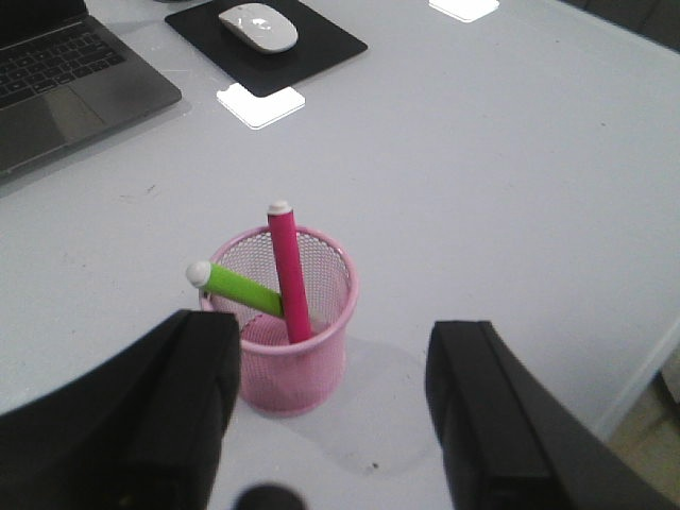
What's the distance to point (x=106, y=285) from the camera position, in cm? 40.0 cm
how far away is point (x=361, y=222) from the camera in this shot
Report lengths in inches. 17.8 in
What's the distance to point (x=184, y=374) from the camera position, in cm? 9.3 cm
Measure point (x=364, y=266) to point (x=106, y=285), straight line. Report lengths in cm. 20.0 cm
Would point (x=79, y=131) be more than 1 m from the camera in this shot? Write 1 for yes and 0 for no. 0
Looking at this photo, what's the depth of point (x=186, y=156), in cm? 49.2 cm
